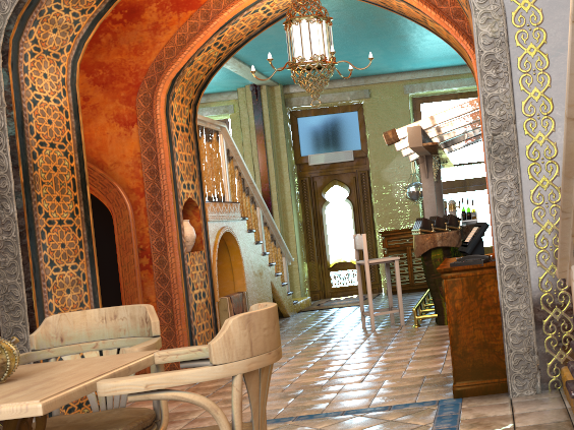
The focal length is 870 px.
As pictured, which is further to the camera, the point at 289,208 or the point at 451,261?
the point at 289,208

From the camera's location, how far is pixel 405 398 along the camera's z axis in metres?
6.97

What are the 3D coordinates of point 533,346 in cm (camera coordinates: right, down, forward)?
(187, 100, 637)

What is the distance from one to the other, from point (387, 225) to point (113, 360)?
46.2ft

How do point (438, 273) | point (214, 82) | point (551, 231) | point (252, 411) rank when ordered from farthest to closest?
1. point (214, 82)
2. point (438, 273)
3. point (551, 231)
4. point (252, 411)

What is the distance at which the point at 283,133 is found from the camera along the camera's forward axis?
1782 centimetres

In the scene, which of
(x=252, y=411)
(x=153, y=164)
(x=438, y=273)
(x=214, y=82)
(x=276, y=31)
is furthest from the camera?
(x=214, y=82)

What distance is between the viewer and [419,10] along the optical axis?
9.97 meters

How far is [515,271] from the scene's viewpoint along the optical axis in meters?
6.40

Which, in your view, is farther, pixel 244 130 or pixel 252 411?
pixel 244 130

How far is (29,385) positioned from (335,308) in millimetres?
12567

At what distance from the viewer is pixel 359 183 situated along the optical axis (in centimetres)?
1793

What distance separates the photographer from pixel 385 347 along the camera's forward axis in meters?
10.1

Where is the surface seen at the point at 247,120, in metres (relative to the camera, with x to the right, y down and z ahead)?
(-0.74, -1.88, 17.98)

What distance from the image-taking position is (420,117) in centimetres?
1765

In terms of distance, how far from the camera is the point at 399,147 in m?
12.4

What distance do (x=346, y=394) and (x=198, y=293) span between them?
12.5ft

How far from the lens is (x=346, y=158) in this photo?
58.9 ft

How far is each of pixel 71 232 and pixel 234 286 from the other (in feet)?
16.6

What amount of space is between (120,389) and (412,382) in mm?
4807

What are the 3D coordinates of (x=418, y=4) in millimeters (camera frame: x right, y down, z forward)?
(1438, -2379, 9760)

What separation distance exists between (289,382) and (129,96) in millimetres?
3998

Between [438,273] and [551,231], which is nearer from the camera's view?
[551,231]
